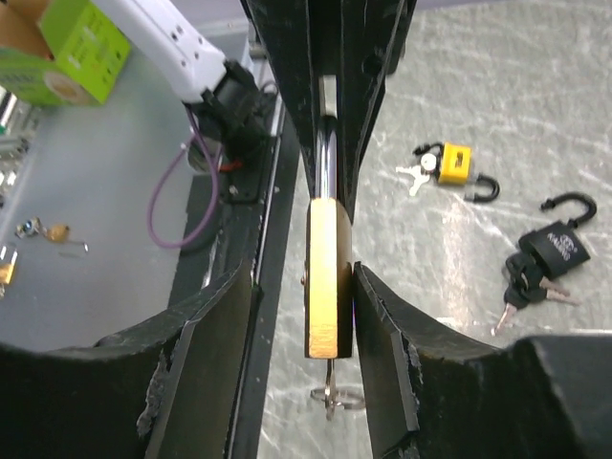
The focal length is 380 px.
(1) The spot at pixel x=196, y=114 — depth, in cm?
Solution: Its depth is about 47.7 cm.
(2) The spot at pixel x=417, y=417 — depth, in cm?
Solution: Its depth is about 6.0 cm.
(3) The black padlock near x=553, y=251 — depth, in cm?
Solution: Its depth is about 40.5 cm.
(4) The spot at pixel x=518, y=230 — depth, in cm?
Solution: Its depth is about 44.9 cm.
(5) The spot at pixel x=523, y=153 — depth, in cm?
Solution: Its depth is about 48.4 cm.
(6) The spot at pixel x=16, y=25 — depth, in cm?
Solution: Its depth is about 71.6 cm.
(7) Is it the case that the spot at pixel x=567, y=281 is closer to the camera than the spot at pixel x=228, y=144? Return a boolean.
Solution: true
